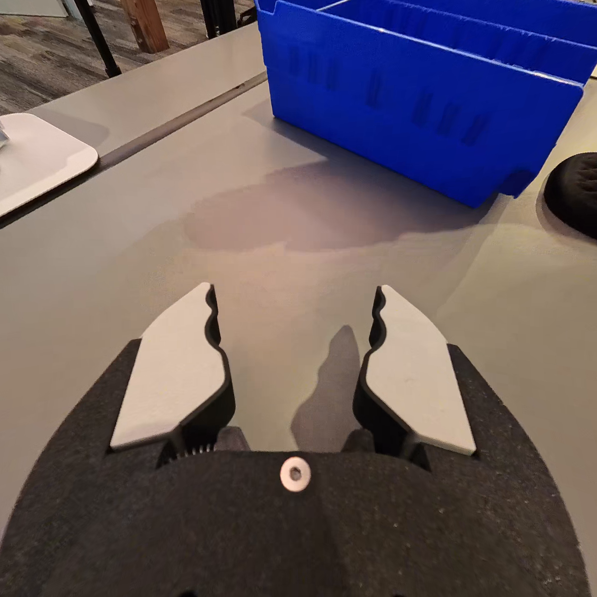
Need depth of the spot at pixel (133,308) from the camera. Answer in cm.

18.2cm

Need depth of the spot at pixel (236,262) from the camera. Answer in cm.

20.5cm

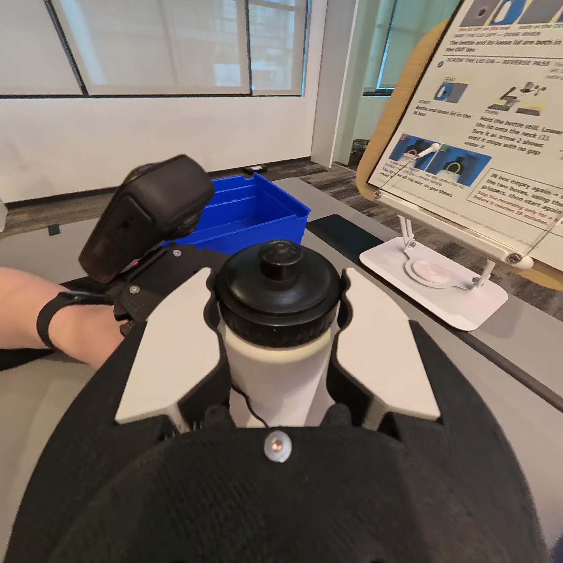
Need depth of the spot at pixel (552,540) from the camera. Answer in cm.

20.1cm

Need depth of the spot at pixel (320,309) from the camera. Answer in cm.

11.2cm

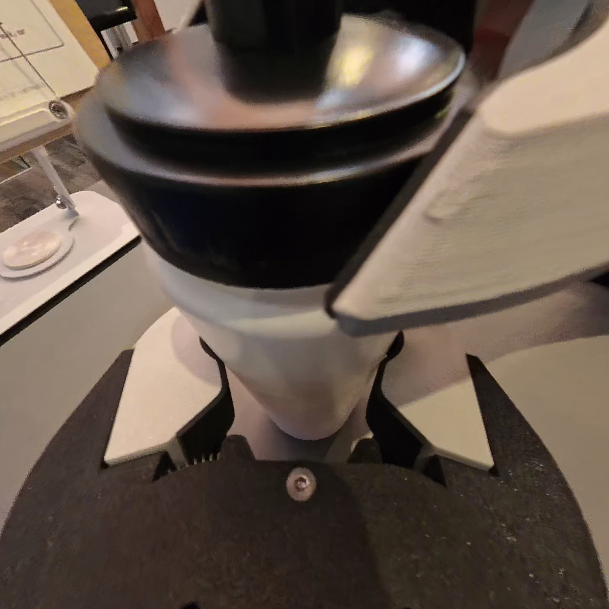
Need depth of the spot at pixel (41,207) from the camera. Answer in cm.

160.5cm

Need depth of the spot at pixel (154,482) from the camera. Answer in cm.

4.9cm

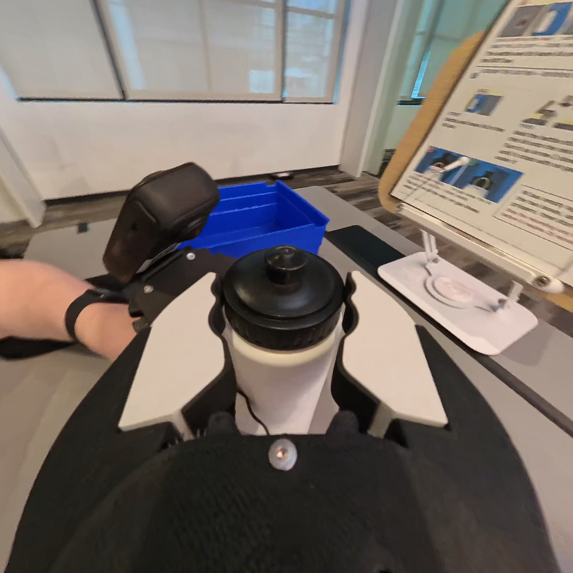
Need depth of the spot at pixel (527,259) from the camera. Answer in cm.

26.5cm

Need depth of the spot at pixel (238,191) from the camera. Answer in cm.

51.5cm

